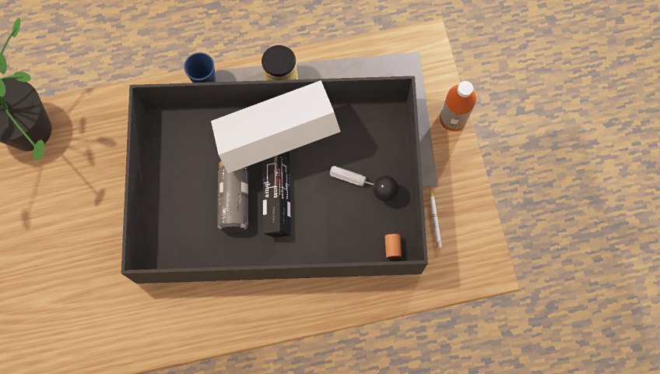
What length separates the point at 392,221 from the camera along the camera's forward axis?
1.651 m

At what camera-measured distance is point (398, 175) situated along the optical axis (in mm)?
1680

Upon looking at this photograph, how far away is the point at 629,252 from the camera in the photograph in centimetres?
258.5

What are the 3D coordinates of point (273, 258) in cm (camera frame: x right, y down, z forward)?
(-11.9, 15.1, 162.9)

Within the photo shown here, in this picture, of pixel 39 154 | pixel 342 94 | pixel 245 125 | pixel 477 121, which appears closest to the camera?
pixel 39 154

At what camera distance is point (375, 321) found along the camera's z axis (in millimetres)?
1599

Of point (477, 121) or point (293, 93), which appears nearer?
point (293, 93)

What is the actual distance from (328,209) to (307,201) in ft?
0.162

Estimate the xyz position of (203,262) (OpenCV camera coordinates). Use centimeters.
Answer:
(-26.7, 16.0, 162.7)

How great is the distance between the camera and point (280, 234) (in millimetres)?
1616

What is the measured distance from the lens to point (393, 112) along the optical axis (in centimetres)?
172.2

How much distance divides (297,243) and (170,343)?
13.08 inches

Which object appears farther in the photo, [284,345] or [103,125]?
[284,345]

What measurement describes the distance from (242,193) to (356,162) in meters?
0.261

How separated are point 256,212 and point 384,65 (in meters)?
0.447

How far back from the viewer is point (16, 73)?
4.718ft

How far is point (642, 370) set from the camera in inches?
97.44
